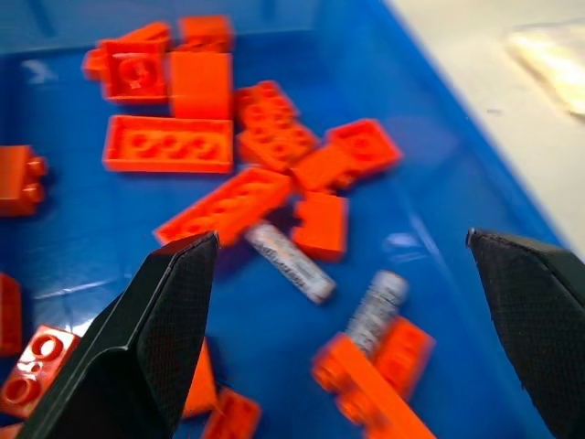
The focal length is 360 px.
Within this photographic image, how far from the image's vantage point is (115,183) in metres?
0.183

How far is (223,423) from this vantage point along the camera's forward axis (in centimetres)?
12.9

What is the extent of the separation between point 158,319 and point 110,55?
0.607 feet

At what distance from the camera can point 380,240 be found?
19.4cm

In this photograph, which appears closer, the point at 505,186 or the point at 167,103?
the point at 505,186

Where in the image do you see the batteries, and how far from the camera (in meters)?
(291, 262), 0.167 meters

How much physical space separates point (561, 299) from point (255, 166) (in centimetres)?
15.9

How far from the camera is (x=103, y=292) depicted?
156 mm

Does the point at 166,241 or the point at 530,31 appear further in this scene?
the point at 530,31

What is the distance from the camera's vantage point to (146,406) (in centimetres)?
6.2

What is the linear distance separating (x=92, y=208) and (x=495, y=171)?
0.186 m

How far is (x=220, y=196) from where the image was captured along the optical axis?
17.6cm

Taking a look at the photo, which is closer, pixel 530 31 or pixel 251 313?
pixel 251 313

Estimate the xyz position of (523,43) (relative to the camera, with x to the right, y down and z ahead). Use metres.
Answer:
(0.204, -0.153, 0.310)

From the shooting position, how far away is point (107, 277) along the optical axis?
0.159 metres

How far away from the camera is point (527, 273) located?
2.99 inches

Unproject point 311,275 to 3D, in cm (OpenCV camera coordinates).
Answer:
(1.0, 2.6, 16.4)

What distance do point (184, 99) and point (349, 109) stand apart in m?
0.107
